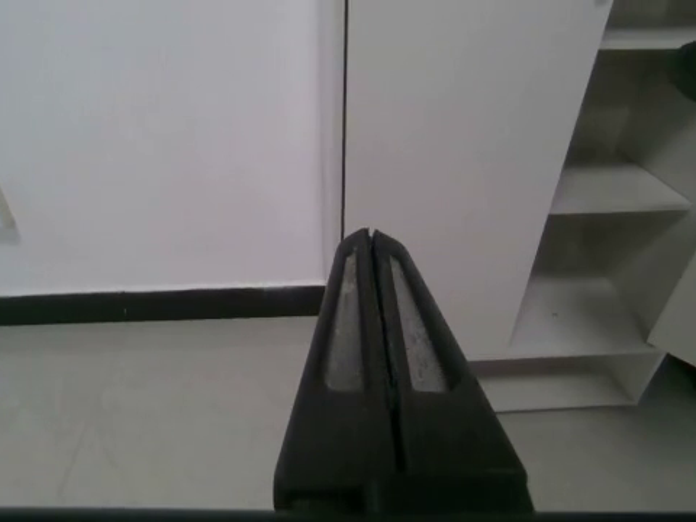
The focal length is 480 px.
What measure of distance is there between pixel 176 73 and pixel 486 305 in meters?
0.527

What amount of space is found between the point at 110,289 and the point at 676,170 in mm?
890

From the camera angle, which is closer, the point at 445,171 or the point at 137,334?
the point at 445,171

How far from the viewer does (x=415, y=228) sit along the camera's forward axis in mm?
529

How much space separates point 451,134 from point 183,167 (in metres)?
0.431

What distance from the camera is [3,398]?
720mm

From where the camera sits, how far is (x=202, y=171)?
722 millimetres

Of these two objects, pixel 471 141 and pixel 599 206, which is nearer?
pixel 471 141

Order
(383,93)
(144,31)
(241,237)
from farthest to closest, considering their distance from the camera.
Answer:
(241,237), (144,31), (383,93)

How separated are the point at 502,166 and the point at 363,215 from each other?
15.4cm

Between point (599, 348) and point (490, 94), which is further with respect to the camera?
point (599, 348)

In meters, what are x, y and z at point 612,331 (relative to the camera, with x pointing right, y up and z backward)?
(0.404, -0.108, -0.729)

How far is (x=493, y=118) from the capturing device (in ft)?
1.535

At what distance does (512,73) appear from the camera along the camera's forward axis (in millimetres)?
444

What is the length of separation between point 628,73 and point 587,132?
0.313ft

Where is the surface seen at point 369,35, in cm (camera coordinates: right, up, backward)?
(1.8, 19.6, -41.1)

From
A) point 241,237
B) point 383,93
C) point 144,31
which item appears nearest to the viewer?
point 383,93

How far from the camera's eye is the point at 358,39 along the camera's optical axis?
41.2cm

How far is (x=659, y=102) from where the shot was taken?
2.212 feet

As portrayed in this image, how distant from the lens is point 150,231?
0.761m

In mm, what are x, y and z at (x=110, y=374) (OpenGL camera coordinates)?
(-393, -188, -758)

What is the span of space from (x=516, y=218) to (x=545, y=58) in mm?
169

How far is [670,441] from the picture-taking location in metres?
0.745
